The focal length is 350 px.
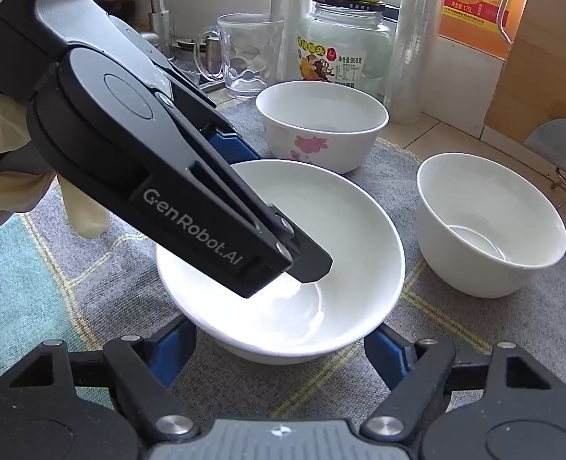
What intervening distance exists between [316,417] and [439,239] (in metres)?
0.115

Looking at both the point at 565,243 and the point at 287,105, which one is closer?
the point at 565,243

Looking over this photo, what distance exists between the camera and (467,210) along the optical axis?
243 millimetres

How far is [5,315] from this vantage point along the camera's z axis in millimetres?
172

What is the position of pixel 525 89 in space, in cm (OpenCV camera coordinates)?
(22.2, -13.0, 25.4)

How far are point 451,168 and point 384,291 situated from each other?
0.145 m

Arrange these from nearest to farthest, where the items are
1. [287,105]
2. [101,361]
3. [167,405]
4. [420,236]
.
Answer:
1. [167,405]
2. [101,361]
3. [420,236]
4. [287,105]

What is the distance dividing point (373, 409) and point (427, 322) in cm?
6.5

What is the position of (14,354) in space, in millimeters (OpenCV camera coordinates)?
(-154, 70, 153)

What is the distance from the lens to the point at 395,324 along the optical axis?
19.1 centimetres

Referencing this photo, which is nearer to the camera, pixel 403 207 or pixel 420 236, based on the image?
pixel 420 236

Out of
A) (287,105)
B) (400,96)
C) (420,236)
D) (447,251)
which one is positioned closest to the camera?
(447,251)

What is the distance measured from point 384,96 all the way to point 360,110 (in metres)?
0.111

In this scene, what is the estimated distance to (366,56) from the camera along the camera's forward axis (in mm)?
352

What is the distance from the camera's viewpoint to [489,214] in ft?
0.775

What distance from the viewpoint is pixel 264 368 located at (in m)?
0.169

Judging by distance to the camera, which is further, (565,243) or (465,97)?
(465,97)

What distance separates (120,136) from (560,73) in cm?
35.0

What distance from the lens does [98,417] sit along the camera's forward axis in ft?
0.172

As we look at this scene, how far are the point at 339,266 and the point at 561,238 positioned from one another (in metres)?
0.151

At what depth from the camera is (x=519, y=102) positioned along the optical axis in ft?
0.856

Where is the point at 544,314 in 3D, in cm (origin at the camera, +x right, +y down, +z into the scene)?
(18.2, 5.7, 19.5)

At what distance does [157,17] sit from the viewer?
1.620 feet
